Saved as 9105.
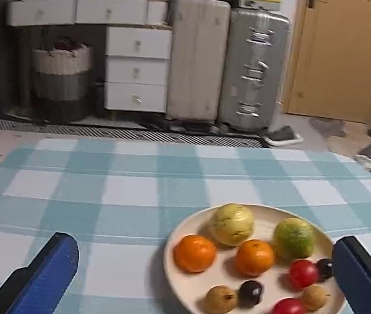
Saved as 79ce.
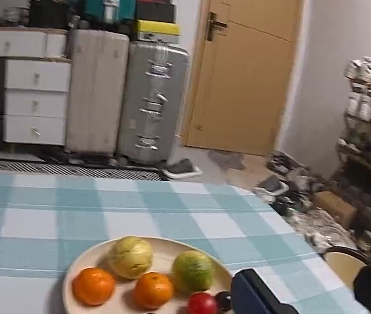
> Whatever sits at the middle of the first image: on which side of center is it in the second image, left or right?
left
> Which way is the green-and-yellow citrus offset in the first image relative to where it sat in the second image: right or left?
right
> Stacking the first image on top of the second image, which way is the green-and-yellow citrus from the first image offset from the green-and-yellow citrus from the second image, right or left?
right
